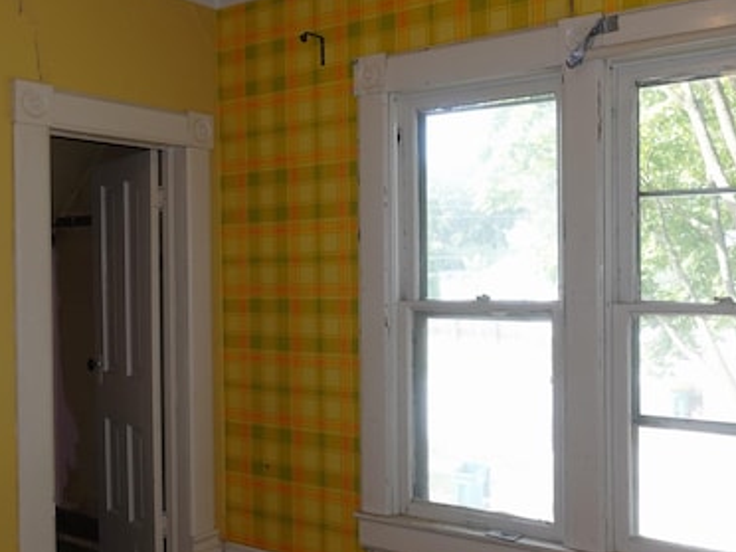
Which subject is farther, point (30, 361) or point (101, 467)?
point (101, 467)

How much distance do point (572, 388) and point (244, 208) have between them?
1.64m

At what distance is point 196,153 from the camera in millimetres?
3570

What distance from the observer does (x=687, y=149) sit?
261cm

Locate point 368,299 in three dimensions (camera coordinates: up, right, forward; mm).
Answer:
(-92, 4, 3189)

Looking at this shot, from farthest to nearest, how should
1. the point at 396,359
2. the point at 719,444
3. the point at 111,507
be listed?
the point at 111,507
the point at 396,359
the point at 719,444

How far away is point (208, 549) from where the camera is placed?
3.61m

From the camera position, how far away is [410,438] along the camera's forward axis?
10.4 feet

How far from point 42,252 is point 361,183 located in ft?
3.95

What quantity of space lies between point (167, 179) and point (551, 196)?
1.67 meters

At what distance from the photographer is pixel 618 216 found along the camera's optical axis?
2715mm

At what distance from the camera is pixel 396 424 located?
3167 mm

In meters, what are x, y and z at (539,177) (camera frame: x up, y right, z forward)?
(0.35, 0.60, 2.89)

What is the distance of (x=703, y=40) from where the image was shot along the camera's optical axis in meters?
2.50

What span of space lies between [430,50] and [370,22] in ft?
1.04

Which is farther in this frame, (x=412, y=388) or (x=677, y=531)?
(x=412, y=388)

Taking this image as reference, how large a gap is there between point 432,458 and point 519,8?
1.68 meters

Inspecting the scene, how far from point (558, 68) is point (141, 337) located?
2120 mm

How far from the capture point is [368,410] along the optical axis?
10.5 ft

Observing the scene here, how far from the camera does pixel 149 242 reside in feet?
11.8

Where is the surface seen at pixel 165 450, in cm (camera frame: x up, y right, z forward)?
(-77, -89, 364)

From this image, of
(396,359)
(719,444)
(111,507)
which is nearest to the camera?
(719,444)

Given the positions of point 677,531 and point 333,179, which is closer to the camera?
point 677,531
